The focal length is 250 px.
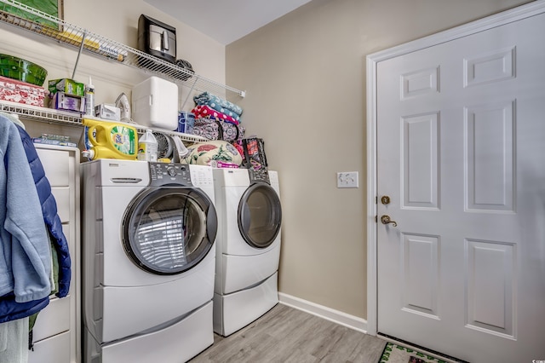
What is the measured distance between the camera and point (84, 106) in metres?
1.65

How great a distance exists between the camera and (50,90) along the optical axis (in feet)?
5.30

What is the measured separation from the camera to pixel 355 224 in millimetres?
1951

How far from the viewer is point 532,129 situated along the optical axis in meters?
1.38

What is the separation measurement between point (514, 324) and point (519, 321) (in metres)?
0.03

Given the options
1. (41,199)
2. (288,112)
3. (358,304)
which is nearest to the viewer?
(41,199)

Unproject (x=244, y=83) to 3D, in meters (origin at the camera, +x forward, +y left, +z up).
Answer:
(2.69, 0.29, 1.04)

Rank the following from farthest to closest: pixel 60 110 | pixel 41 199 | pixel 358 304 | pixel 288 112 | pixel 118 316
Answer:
pixel 288 112
pixel 358 304
pixel 60 110
pixel 118 316
pixel 41 199

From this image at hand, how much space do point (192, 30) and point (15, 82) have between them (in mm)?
1614

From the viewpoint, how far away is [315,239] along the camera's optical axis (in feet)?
7.10

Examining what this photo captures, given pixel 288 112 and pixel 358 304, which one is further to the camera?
pixel 288 112

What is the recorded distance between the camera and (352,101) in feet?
6.45

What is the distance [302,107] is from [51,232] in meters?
1.89

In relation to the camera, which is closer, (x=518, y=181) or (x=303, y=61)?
(x=518, y=181)

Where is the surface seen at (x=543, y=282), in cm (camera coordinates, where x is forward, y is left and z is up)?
(135, -144, -54)

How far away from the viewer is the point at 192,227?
64.6 inches

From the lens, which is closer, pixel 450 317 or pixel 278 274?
pixel 450 317

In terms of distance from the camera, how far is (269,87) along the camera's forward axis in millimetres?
2480

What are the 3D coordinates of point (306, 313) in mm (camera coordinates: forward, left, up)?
(2166, -286, -1118)

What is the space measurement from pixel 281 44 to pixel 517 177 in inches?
80.7

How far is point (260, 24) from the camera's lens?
2.52m

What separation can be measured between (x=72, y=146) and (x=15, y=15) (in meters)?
0.89

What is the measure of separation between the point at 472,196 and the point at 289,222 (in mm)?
1345
